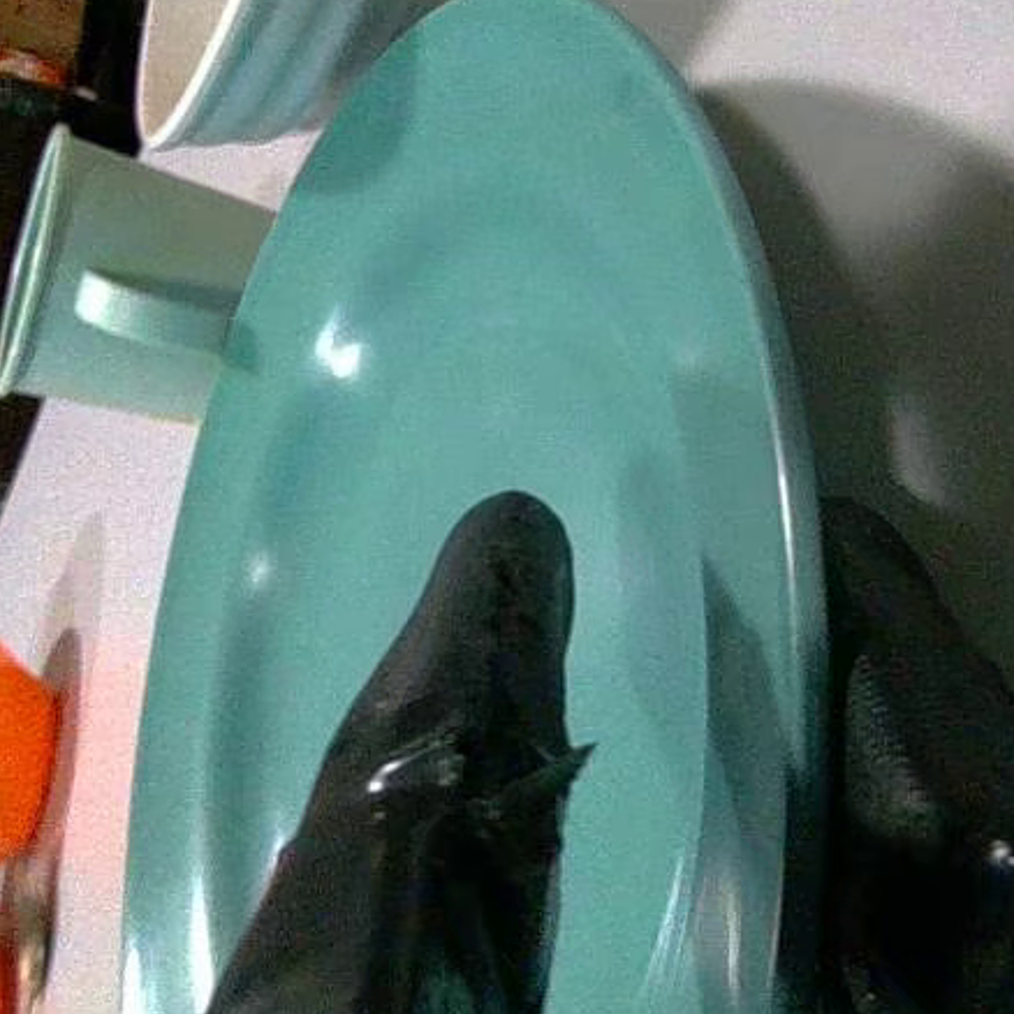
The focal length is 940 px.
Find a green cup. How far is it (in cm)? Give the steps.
Location: (137, 258)
Edge pixels: (81, 401), (162, 175)
Span in the image = √((162 − 81)² + (401 − 175)²) = 240 px
Actual span ≈ 7.3 cm
Depth = focal length × actual span ÷ span in the image = 940 × 7.3 ÷ 240 = 28.6 cm
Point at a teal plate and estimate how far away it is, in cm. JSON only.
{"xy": [508, 292], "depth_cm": 16.8}
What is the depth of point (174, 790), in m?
0.225
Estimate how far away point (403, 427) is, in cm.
20.0
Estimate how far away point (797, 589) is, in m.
0.071
